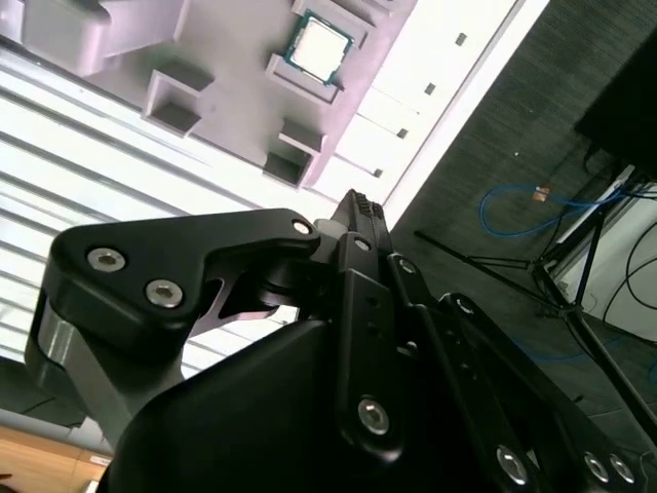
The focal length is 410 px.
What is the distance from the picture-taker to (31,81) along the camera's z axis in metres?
0.320

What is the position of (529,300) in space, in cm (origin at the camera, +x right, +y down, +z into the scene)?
(75.4, 20.9, 151.1)

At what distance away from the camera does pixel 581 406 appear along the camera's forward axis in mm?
1813

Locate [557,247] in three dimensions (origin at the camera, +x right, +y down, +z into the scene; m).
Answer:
(0.710, 0.008, 1.243)

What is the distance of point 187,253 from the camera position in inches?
3.38

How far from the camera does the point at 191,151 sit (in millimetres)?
348

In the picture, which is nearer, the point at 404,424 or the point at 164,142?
the point at 404,424

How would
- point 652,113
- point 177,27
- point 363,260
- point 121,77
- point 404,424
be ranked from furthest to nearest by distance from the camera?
point 652,113 > point 121,77 > point 177,27 > point 363,260 > point 404,424

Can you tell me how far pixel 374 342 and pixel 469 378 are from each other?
2.1 cm

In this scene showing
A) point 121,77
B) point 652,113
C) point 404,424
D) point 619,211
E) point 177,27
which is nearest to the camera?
point 404,424

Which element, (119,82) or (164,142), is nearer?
(119,82)

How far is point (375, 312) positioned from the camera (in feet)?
0.299

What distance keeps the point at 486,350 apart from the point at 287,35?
267mm

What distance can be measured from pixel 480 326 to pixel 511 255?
1428mm

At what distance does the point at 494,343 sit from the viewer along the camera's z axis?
0.354 feet

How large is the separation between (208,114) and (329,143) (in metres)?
0.099

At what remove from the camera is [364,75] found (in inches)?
12.01

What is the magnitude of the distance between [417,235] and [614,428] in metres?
1.473

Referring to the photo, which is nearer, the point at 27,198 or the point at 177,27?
the point at 177,27

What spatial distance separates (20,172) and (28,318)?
0.183 m

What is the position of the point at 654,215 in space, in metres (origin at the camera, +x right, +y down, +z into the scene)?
(0.939, -0.084, 1.154)

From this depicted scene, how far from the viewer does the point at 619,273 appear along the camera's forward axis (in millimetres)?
1266

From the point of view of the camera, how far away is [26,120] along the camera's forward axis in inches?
13.27
